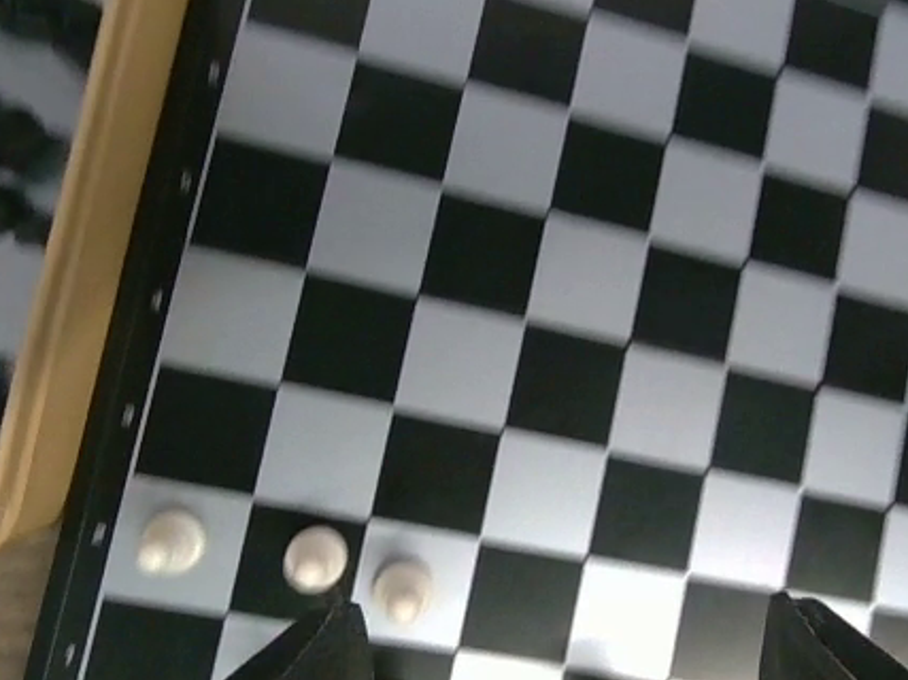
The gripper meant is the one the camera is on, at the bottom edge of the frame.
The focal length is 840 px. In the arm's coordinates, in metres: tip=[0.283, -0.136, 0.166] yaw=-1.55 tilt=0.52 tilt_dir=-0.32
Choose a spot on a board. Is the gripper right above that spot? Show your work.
Board: pixel (590, 243)
Where the gripper would land: (473, 497)
Error right in the image ≈ 0.036 m
Error up in the image ≈ 0.073 m
Image right, in the arm's axes = (cos(yaw), sin(yaw)) = (cos(-1.55), sin(-1.55)) = (0.021, -1.000)
Image up, in the arm's axes = (-sin(yaw), cos(yaw)) = (1.000, 0.021)
Move = error right · image right + error up · image up = 0.036 · (0.021, -1.000) + 0.073 · (1.000, 0.021) = (0.074, -0.034) m
Goal = tip + move = (0.283, -0.136) + (0.074, -0.034) = (0.357, -0.170) m
Distance to move = √(0.074² + (-0.034)²) = 0.081 m
Lined up (within 0.02 m)? 0.081 ≥ 0.02, so no
